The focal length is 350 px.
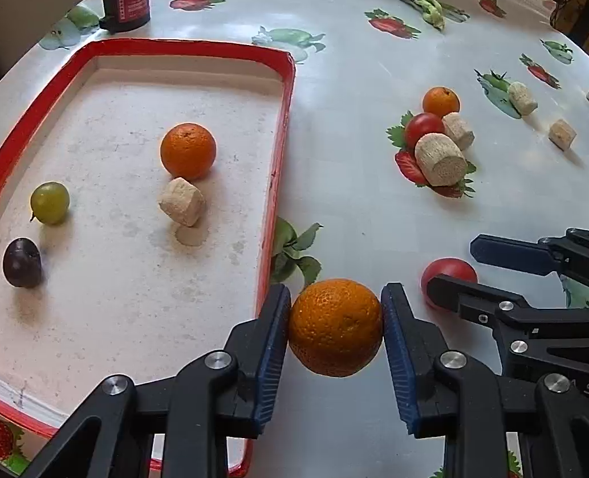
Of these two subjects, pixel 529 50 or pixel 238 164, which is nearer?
pixel 238 164

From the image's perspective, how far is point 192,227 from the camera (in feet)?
0.676

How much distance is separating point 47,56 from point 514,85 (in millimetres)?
533

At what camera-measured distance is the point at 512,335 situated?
120 millimetres

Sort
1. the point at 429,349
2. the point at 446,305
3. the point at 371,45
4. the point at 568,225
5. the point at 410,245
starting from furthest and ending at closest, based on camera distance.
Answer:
the point at 371,45 → the point at 568,225 → the point at 410,245 → the point at 446,305 → the point at 429,349

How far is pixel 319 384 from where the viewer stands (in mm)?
170

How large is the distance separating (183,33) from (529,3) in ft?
2.485

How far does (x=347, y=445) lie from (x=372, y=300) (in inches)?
3.61

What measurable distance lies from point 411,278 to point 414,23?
40.6 cm

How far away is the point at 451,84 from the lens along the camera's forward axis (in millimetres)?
334

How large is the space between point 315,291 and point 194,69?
257 mm

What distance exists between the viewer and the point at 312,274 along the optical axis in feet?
0.664

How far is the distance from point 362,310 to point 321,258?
96 millimetres

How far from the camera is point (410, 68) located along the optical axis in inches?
13.25

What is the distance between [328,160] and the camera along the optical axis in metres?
0.249

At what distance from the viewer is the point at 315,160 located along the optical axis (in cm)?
24.8

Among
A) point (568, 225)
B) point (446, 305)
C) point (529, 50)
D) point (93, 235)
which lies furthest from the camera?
point (529, 50)

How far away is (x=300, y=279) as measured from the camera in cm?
20.0

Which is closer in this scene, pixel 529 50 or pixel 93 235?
pixel 93 235

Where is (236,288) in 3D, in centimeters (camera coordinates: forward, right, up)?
(19.1, -3.2, -2.7)

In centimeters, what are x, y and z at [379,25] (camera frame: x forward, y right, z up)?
(38.8, 10.6, 27.9)

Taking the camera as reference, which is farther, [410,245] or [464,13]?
[464,13]

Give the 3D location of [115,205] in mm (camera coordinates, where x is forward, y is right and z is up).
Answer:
(206, -116, 19)
